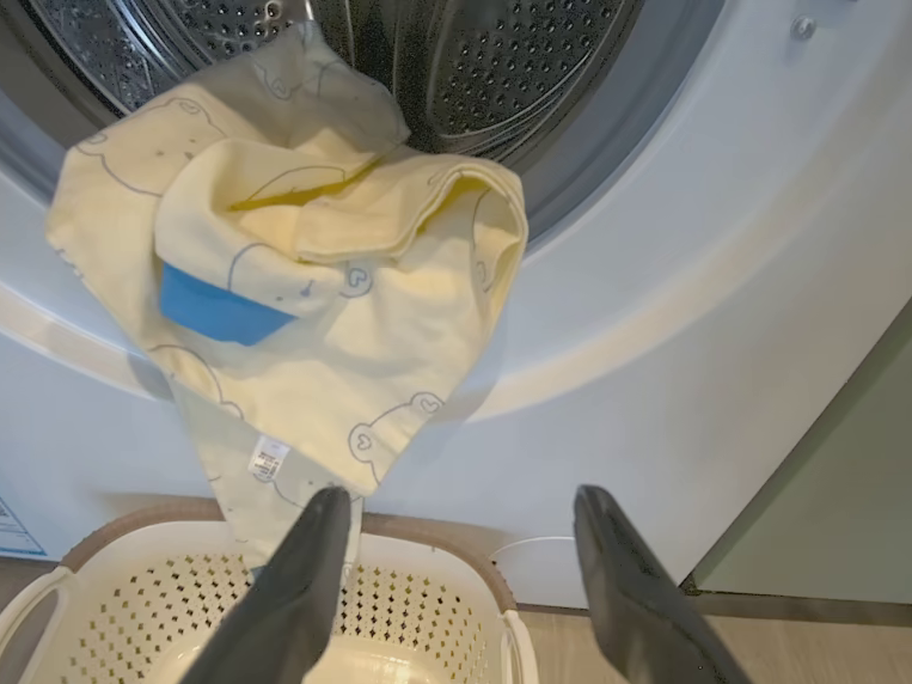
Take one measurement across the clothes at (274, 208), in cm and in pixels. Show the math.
True size ~ 21.4 cm
Edge pixels: (188, 79), (421, 427)
Apparent size = sqrt((421 - 188)**2 + (427 - 79)**2) = 419 px
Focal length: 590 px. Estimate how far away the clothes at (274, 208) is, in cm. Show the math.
Depth = focal length * true size / apparent size = 590 * 21.4 / 419 = 30.1 cm
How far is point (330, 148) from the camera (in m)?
0.320
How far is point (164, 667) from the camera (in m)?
0.462
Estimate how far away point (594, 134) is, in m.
0.235
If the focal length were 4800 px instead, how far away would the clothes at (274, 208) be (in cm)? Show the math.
Depth = focal length * true size / apparent size = 4800 * 21.4 / 419 = 245.2 cm
